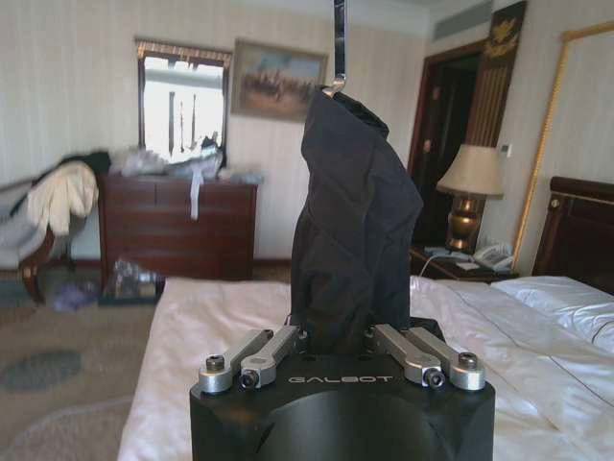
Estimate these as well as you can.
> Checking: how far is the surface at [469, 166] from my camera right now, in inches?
About 97 inches
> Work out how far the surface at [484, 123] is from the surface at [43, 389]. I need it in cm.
About 319 centimetres
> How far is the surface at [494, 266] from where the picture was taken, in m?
About 2.33 metres
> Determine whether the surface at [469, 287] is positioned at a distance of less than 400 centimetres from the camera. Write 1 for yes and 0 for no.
1
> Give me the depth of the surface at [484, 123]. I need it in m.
About 2.79 metres
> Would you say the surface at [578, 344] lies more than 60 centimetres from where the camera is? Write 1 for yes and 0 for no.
1
